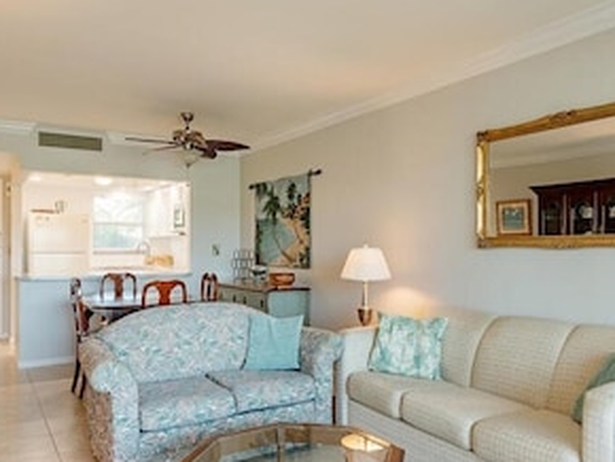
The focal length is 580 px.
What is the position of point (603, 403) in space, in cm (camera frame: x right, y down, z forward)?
(115, 67, 217)

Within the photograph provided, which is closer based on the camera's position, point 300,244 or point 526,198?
point 526,198

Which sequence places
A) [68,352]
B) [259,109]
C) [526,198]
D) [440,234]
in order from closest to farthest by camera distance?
1. [526,198]
2. [440,234]
3. [259,109]
4. [68,352]

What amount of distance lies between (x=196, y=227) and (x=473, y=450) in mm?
5148

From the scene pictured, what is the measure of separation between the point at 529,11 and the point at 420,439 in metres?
2.39

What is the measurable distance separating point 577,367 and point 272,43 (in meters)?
2.60

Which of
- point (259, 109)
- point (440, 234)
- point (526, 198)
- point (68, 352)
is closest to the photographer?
point (526, 198)

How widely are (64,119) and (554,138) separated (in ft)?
15.4

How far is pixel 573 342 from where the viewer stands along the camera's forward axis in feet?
9.78

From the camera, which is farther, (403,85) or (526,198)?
(403,85)

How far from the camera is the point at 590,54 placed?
10.5ft

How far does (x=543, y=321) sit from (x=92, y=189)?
20.1ft

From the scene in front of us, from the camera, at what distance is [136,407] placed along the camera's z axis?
300 centimetres

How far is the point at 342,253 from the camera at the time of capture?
547cm

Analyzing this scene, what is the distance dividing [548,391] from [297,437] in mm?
1327

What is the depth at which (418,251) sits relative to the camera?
446 centimetres

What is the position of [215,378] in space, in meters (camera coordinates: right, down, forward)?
(-0.54, 0.89, 3.51)

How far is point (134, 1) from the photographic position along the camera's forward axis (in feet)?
10.2

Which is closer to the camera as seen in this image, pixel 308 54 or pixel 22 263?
pixel 308 54

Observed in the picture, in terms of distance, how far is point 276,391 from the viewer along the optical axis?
3343 millimetres

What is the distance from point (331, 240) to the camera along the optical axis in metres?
5.62

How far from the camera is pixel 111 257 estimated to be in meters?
8.24

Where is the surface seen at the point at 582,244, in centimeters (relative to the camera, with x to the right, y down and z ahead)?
(157, 8, 321)
